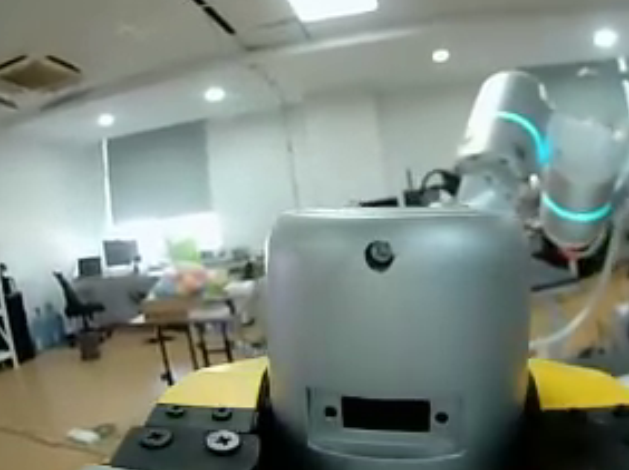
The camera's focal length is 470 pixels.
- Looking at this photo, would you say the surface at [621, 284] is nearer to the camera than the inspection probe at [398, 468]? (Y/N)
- N
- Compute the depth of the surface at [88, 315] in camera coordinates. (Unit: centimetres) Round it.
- The camera is 481 centimetres from the surface at [88, 315].
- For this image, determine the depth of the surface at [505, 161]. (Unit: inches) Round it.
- Approximately 19 inches.
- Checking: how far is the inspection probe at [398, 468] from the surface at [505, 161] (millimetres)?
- My estimate is 468 millimetres.
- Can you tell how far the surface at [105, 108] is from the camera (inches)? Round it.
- The depth is 173 inches.
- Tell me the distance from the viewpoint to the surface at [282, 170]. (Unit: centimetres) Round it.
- Its depth is about 481 centimetres.
